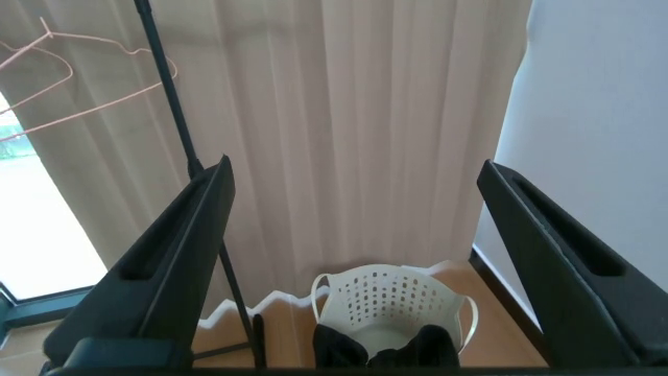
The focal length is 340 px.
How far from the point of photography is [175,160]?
3.335 feet

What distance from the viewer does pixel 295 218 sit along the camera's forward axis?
1.191 m

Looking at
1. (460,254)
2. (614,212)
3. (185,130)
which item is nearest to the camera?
(185,130)

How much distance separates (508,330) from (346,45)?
1.168 meters

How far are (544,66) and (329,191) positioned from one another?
75.9 centimetres

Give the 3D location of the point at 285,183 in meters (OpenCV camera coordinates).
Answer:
(-0.149, -0.018, 1.102)

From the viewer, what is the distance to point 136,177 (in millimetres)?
969

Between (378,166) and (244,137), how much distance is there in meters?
0.450

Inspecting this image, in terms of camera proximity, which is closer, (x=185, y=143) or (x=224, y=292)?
(x=185, y=143)

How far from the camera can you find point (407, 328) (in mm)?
1263

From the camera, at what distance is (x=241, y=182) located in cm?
110.6

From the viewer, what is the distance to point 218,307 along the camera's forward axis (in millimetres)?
1410

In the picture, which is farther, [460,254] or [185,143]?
[460,254]

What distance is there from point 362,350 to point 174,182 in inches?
29.50

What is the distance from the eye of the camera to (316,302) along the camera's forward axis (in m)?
1.417

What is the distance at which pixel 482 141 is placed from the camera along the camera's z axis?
3.942 ft

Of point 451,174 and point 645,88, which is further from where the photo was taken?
point 451,174

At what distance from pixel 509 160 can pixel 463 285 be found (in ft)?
1.857

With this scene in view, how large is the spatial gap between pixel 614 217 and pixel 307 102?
87.4cm

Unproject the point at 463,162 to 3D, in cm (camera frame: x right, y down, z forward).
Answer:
(49.1, -9.8, 125.1)

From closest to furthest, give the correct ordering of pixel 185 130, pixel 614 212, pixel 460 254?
pixel 185 130 < pixel 614 212 < pixel 460 254

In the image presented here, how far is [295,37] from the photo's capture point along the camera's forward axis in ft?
2.890

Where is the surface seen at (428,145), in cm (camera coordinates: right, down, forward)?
(33.3, -14.8, 116.2)
